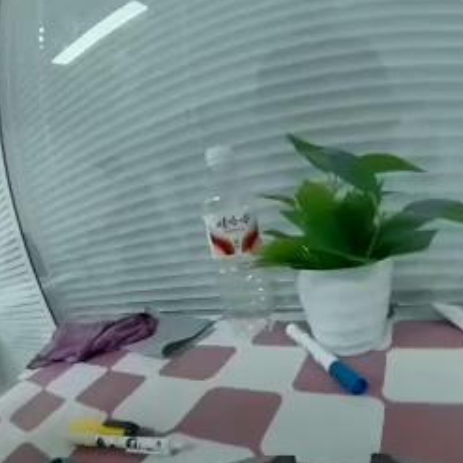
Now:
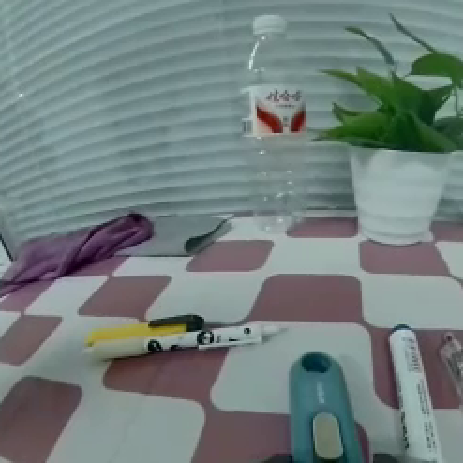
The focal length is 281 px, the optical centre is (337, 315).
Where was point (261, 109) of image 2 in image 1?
[214, 236]
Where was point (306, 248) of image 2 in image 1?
[259, 358]
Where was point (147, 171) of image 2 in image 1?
[159, 274]
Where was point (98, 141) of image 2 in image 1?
[121, 246]
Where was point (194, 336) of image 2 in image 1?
[124, 440]
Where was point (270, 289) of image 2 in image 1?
[205, 402]
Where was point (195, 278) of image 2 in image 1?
[161, 382]
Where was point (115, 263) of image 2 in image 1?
[117, 357]
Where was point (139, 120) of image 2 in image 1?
[150, 232]
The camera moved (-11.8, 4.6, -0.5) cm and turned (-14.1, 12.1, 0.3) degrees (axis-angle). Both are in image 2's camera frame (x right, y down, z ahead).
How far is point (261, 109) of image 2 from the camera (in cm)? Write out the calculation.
Same point in image 1: (214, 236)
Lens distortion: too large to triangulate
Depth by eye ~ 23.2 cm
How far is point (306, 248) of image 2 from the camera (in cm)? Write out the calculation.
Same point in image 1: (259, 358)
Lens distortion: small
Corrected for the turn = (259, 358) rotated by (14.1, -12.1, -0.3) degrees = (191, 289)
Parallax in x = 191 - 306 = -115 px
Pixels from centre = 191 - 337 = -146 px
Depth = (focal length * move right - pixels from centre * move ahead) / parallax = (281 * (-11.8) - (-146) * (-0.5)) / (-115) = (-3315.8 - 73) / (-115) = -3388.8 / (-115) = 29.5 cm
